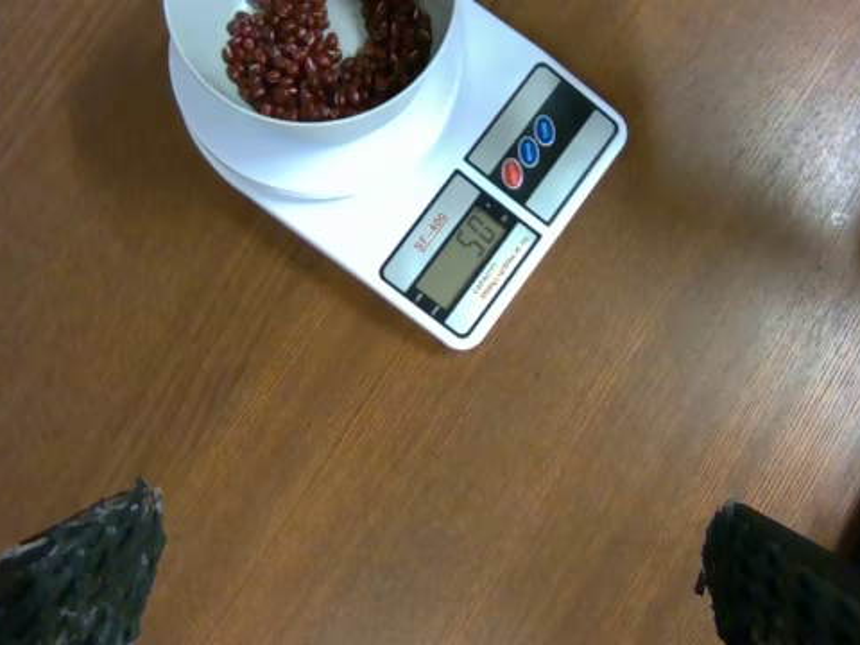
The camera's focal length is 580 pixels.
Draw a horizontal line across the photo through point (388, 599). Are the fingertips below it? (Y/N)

N.

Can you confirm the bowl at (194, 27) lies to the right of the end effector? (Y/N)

N

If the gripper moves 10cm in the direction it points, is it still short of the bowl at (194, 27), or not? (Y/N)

Y

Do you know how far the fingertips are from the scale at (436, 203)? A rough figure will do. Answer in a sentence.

The distance separating the scale at (436, 203) from the fingertips is 22cm.

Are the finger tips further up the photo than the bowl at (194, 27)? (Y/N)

N.

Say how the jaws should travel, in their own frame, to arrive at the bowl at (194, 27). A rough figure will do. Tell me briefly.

Shift 11cm to the left, 8cm up and 21cm forward.

